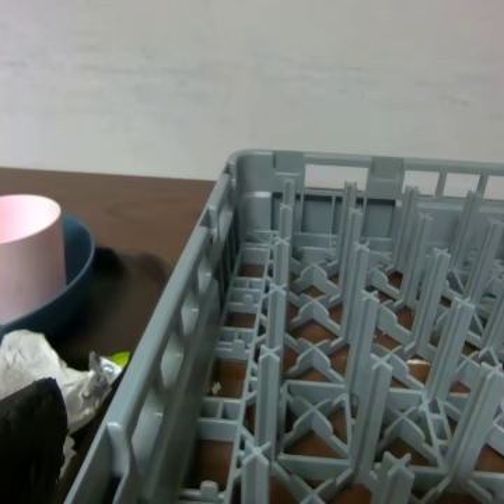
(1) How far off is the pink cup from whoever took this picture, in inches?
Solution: 12.4
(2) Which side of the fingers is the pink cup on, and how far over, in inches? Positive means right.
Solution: -7.1
